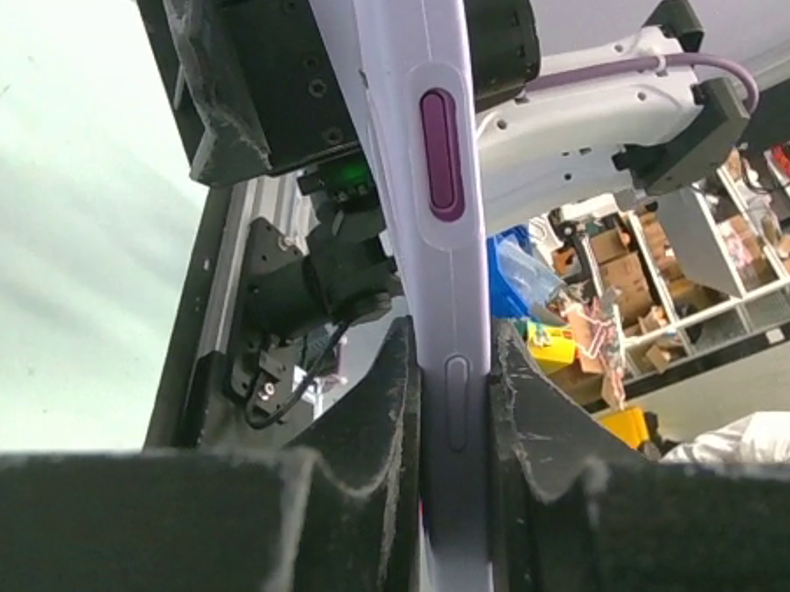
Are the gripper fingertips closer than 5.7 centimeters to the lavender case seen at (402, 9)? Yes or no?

no

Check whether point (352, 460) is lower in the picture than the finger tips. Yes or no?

yes

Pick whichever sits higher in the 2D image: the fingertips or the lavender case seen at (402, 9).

the lavender case seen at (402, 9)

